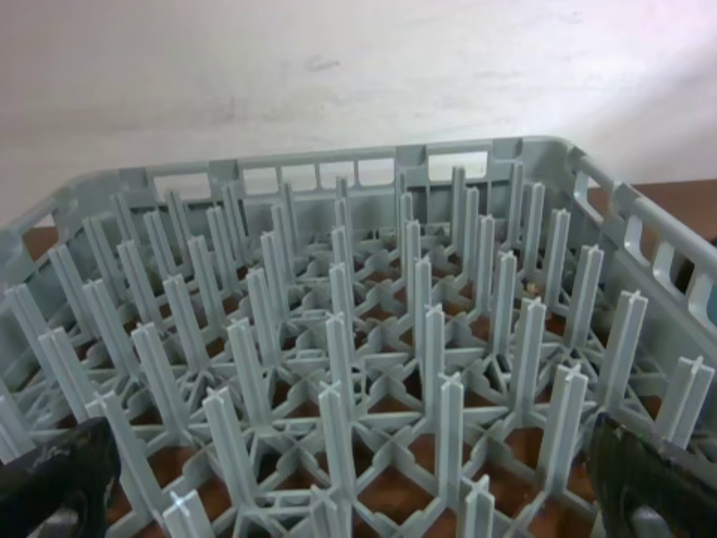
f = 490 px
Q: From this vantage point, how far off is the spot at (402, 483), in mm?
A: ~267 millimeters
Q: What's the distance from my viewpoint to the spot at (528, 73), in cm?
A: ~54.8 centimeters
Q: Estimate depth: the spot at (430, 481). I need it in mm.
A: ~258 millimeters
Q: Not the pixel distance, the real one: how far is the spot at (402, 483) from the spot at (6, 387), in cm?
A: ~29.8 centimeters
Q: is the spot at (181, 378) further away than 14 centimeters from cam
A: Yes
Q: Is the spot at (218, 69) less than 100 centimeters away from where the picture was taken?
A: Yes
